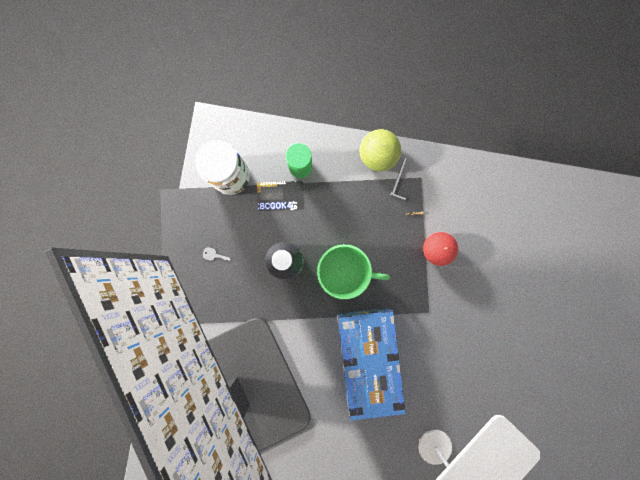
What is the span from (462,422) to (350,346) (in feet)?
0.87

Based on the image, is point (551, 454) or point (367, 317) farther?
point (551, 454)

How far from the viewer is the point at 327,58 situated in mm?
1661

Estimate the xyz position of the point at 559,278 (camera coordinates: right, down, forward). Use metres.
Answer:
(0.448, 0.072, 0.861)

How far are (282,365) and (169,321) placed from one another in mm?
290

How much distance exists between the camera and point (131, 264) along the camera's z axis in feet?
1.87

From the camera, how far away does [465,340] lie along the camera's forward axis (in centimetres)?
85.3

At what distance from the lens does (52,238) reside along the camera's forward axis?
161.4 centimetres

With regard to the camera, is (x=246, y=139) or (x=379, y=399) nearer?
(x=379, y=399)

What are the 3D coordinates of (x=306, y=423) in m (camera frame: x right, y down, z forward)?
(-0.024, 0.331, 0.830)

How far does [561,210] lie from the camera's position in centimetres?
86.9

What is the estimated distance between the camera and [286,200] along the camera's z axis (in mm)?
862

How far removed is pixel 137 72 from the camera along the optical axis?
1.65 metres

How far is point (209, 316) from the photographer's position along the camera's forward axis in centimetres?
84.9

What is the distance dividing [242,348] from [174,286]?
0.21 metres

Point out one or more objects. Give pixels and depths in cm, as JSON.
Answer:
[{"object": "cylinder", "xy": [299, 160], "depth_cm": 78.1}, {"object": "card", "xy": [280, 195], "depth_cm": 86.3}]

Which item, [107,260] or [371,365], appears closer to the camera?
[107,260]

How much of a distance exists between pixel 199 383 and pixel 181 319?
0.10 metres
